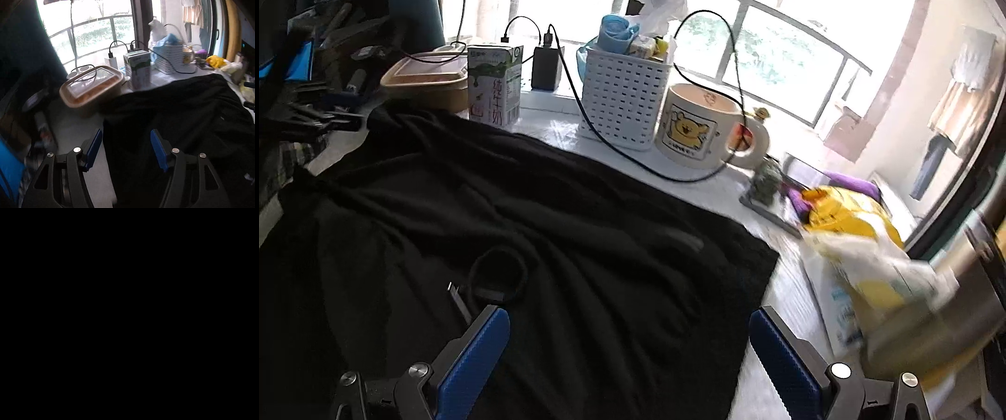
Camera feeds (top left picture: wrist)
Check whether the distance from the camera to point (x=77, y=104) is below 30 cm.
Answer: Yes
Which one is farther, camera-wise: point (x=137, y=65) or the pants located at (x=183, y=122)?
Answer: Point (x=137, y=65)
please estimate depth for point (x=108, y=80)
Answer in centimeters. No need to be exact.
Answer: Around 24 cm
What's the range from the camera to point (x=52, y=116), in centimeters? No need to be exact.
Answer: Around 24 cm
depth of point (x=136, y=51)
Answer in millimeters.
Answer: Around 238 mm
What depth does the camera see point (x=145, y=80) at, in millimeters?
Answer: Around 275 mm
